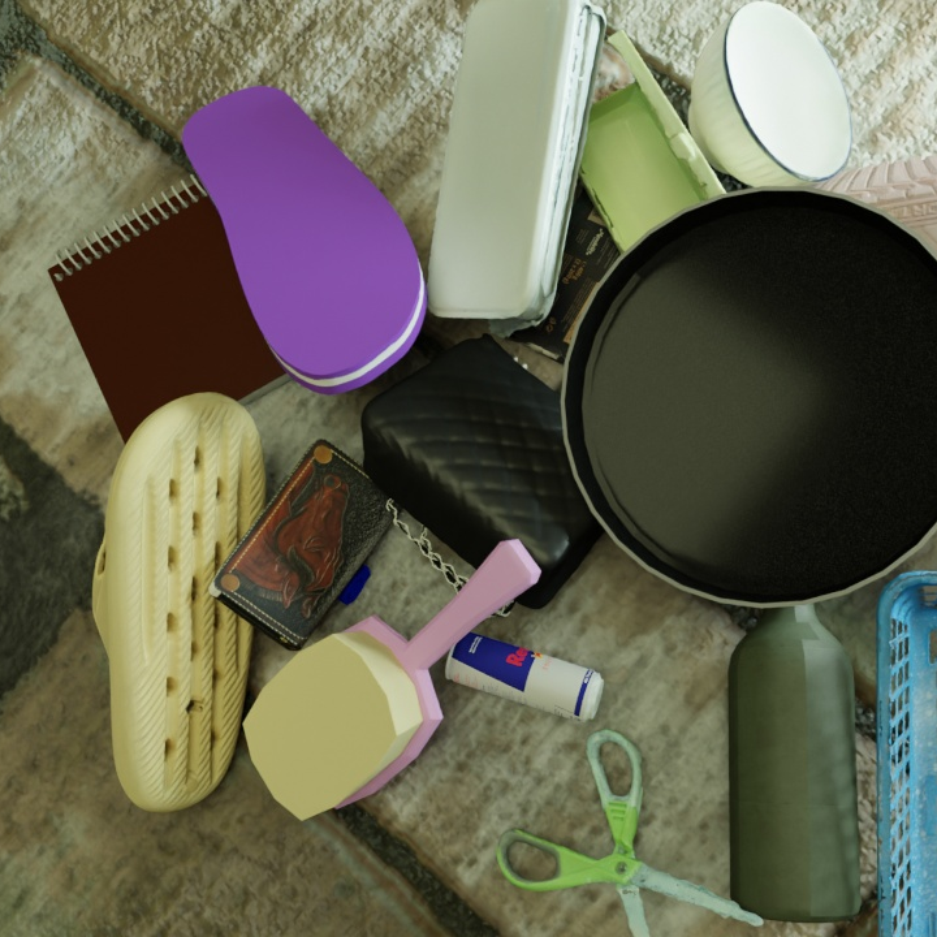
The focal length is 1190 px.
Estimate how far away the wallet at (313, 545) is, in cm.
75.1
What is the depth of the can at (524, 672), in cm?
73.5
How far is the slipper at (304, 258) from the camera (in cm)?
78.3
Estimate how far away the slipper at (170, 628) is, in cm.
74.5
